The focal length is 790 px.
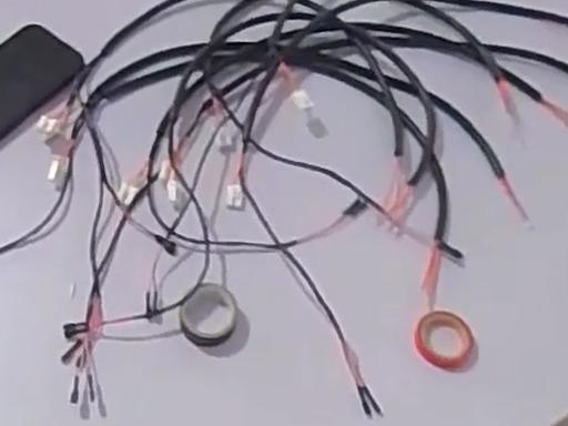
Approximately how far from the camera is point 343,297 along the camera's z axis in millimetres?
650

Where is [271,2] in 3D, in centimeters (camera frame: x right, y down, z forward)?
(-1.4, -21.4, 79.8)

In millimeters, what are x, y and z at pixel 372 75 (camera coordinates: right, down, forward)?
(84, -134, 784)

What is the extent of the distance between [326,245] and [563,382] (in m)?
0.200

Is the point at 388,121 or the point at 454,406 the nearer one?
the point at 454,406

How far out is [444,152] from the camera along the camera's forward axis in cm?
74.7

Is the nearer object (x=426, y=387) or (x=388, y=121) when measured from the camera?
(x=426, y=387)

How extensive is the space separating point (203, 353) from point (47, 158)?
0.730 feet

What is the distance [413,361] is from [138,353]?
209 millimetres

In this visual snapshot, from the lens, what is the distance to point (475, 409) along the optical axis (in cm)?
62.4

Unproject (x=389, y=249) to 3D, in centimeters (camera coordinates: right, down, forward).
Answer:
(8.5, 2.8, 68.1)

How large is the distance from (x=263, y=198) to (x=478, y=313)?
0.194 m

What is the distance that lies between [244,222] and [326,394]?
0.507ft

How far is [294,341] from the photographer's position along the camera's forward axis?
624 mm

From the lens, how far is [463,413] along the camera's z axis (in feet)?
2.042

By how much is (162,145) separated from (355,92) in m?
0.196

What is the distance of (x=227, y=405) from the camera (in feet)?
1.988

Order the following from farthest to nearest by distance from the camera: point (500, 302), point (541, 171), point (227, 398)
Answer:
point (541, 171) > point (500, 302) > point (227, 398)

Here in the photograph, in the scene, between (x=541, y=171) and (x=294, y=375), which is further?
(x=541, y=171)

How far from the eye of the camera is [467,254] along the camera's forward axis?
2.267 ft

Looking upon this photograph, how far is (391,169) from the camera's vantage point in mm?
718

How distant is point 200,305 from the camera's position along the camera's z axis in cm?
62.7

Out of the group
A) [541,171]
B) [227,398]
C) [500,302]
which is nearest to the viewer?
[227,398]
